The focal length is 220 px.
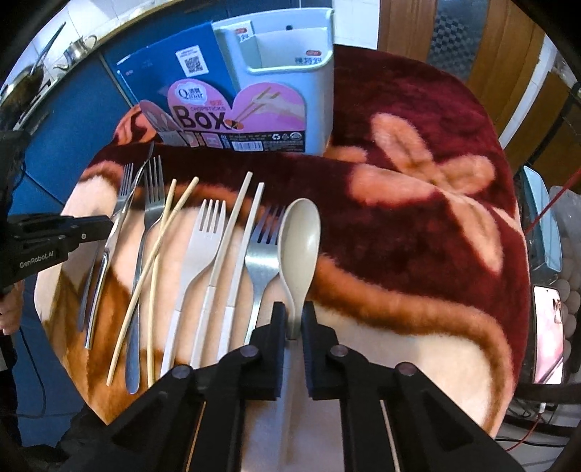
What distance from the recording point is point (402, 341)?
0.110 m

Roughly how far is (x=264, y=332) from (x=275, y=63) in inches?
7.88

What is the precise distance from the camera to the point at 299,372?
11.1 cm

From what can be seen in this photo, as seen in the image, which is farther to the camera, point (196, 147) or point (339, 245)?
point (196, 147)

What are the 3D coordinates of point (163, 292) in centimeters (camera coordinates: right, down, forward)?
(-9.1, 2.9, 13.8)

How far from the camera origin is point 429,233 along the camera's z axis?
13.0 centimetres

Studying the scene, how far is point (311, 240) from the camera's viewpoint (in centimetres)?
13.1

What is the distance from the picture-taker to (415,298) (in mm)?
117

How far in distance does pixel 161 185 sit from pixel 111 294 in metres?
0.105

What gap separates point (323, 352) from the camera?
0.268 feet

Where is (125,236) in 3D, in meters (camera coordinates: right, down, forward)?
(-0.150, -0.014, 0.161)

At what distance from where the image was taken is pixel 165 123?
0.161 meters

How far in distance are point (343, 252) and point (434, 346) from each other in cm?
8.3

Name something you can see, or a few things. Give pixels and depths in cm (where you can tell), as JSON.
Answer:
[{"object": "white plastic fork", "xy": [203, 247], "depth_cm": 14.4}, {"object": "phone", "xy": [548, 338]}, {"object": "beige spoon", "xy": [300, 240], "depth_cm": 13.0}]

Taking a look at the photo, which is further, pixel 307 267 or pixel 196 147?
pixel 196 147

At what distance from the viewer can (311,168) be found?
157 millimetres

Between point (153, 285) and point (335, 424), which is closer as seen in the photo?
point (335, 424)

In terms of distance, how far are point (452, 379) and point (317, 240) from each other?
0.128 metres
